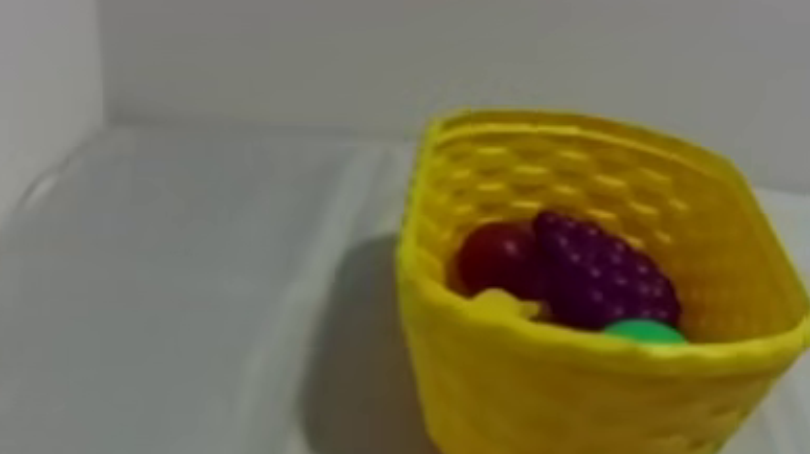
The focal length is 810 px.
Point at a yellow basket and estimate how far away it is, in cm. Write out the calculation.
Pixel: (576, 419)
Opposite edges: (398, 271), (792, 362)
Size in pixels = sqrt((792 - 398)^2 + (362 - 271)^2) = 404 px
Actual size: about 16.2 cm
Distance from the camera = focal length * actual size / size in pixels = 810 * 16.2 / 404 = 32.5 cm
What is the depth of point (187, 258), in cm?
54.3
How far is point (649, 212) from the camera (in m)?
0.49
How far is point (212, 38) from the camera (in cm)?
67.5
